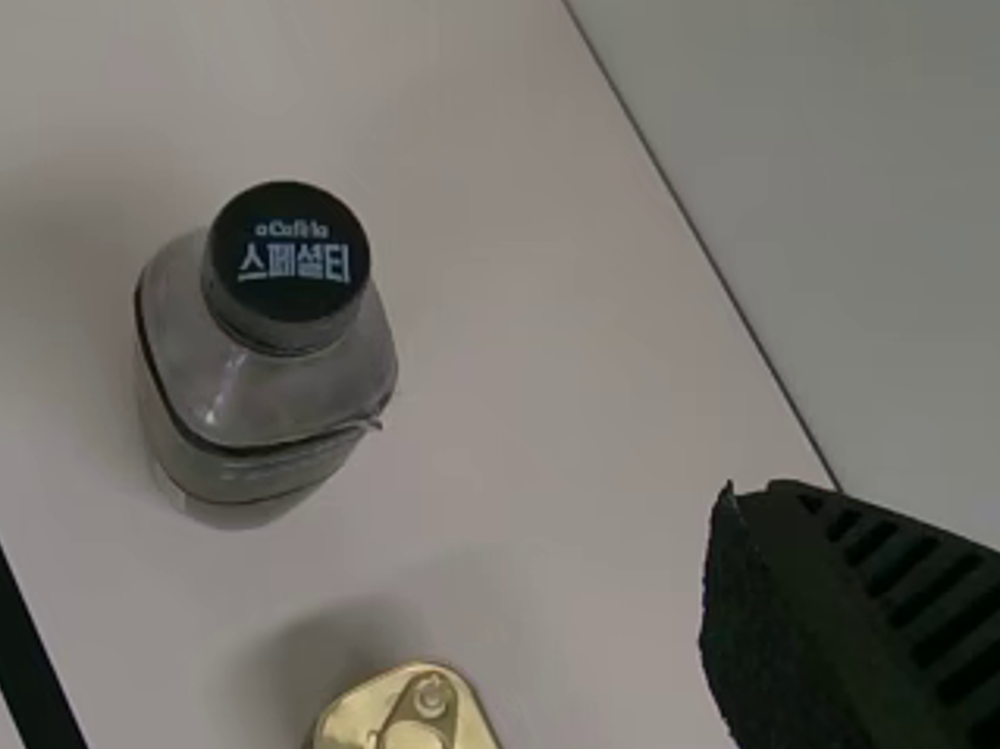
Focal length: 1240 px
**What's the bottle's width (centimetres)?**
~6.8 cm

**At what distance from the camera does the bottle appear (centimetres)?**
~30.7 cm

